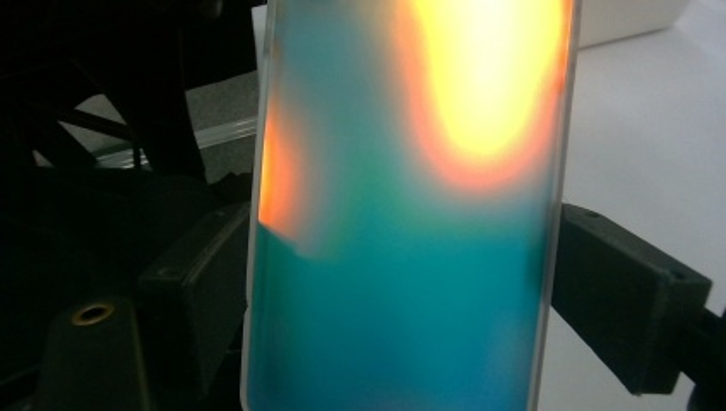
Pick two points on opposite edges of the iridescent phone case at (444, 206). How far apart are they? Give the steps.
Physical size ~ 6.5 cm
Opposite edges: (256, 195), (557, 214)
Apparent size = sqrt((557 - 256)**2 + (214 - 195)**2) = 302 px
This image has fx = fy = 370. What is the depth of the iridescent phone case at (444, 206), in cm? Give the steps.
Depth = focal length * physical size / apparent size = 370 * 6.5 / 302 = 8.0 cm
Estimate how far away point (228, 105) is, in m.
2.112
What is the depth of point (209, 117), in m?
2.075
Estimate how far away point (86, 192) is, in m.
0.323
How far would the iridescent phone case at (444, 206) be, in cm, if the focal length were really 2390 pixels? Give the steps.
Depth = focal length * physical size / apparent size = 2390 * 6.5 / 302 = 51.4 cm
